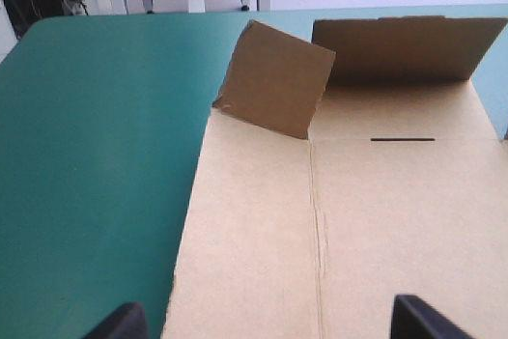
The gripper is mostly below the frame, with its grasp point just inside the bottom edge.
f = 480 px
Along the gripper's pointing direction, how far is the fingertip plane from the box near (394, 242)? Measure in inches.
8.7in
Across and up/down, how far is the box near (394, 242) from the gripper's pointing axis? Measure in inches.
right 3.8in / down 3.1in
